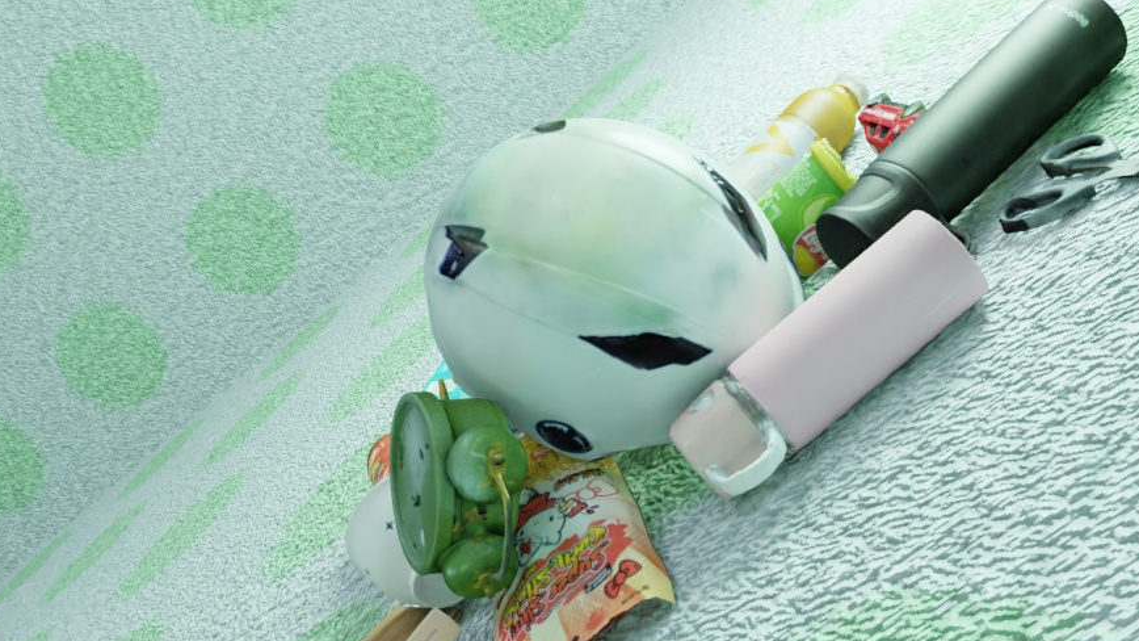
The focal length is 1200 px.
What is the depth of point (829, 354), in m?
0.669
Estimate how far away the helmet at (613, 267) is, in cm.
78.3
